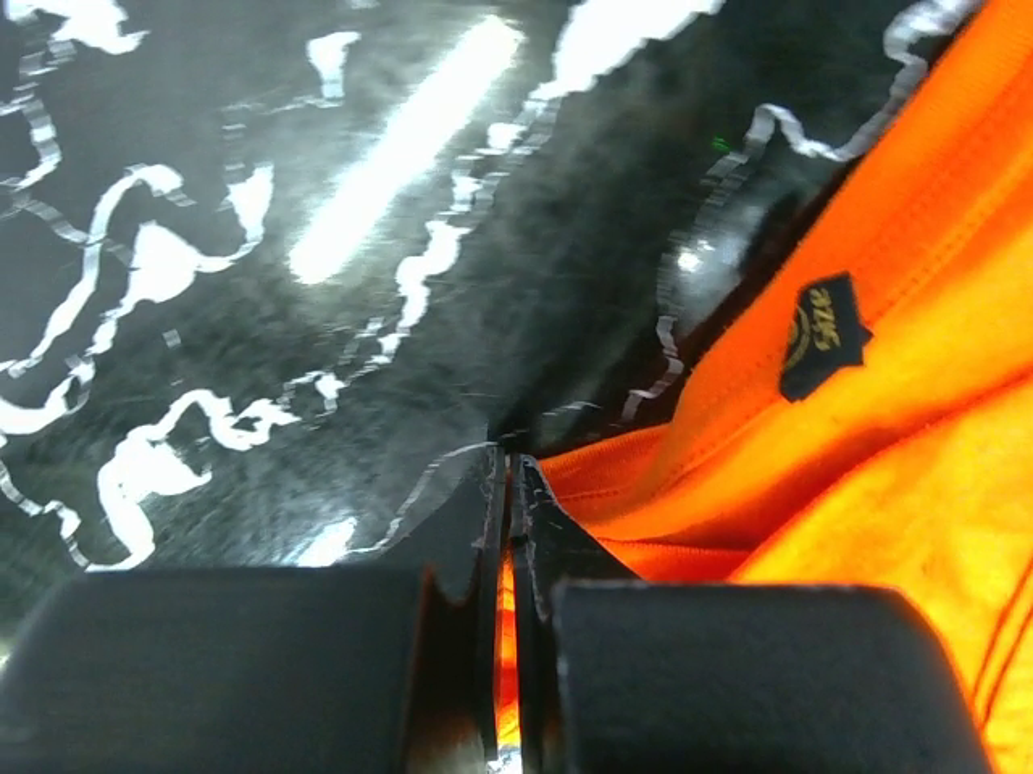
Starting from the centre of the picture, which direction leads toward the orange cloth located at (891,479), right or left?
right
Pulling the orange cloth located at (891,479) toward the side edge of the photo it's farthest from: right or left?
left
